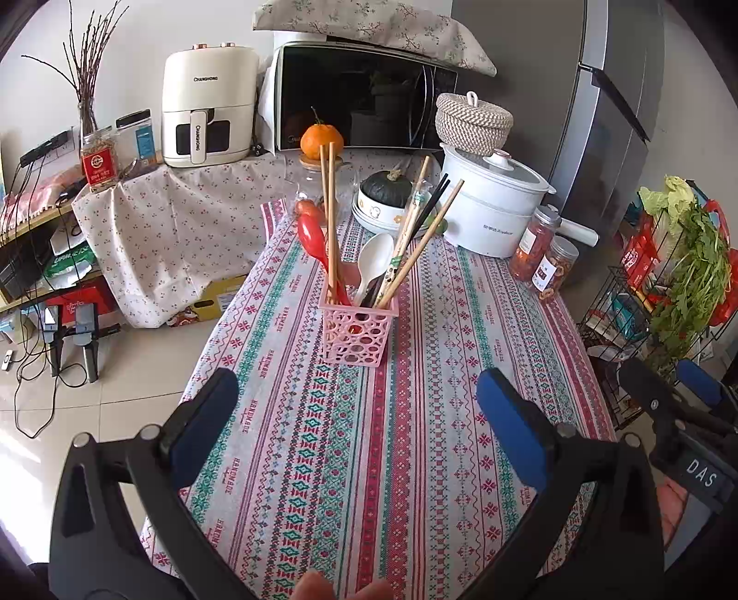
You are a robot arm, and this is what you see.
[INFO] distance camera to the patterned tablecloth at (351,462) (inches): 9.5
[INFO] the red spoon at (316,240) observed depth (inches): 10.5
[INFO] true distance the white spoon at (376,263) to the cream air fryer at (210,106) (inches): 20.0
